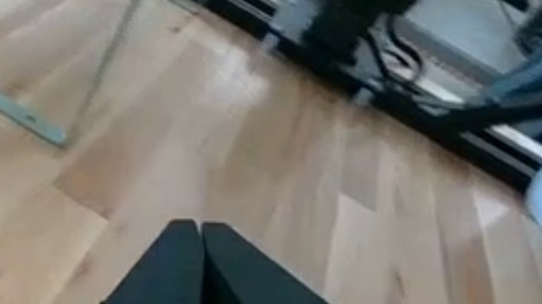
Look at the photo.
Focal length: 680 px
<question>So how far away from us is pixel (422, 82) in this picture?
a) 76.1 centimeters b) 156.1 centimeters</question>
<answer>a</answer>
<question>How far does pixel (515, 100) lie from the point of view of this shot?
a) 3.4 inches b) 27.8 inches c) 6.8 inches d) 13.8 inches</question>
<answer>b</answer>
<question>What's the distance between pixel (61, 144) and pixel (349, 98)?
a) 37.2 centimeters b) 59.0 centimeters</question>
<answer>a</answer>
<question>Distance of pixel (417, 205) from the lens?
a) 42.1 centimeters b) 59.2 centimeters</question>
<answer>b</answer>
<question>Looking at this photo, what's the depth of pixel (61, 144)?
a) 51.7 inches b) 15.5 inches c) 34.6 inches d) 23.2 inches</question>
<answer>b</answer>
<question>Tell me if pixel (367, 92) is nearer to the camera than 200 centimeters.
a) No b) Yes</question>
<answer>b</answer>
